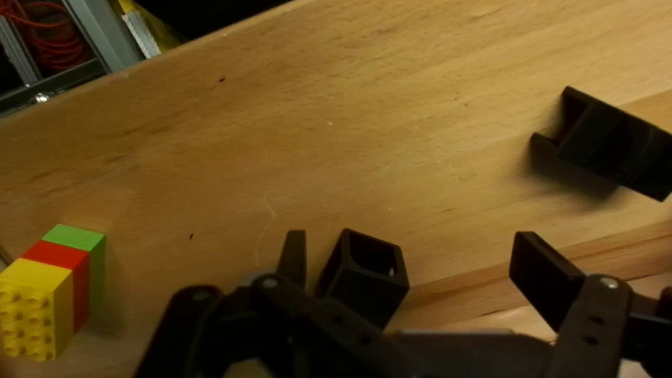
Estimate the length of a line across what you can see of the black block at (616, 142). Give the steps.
True size ≈ 3.5 cm
Opposite edges: (602, 177), (628, 114)
Apparent size = sqrt((628 - 602)^2 + (177 - 114)^2) = 68 px
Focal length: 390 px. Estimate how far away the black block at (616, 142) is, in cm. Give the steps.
Distance = focal length * true size / apparent size = 390 * 3.5 / 68 = 20.1 cm
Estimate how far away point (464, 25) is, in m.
0.207
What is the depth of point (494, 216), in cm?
26.6
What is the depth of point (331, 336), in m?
0.085
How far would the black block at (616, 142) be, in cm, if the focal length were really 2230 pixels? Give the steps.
Distance = focal length * true size / apparent size = 2230 * 3.5 / 68 = 114.8 cm
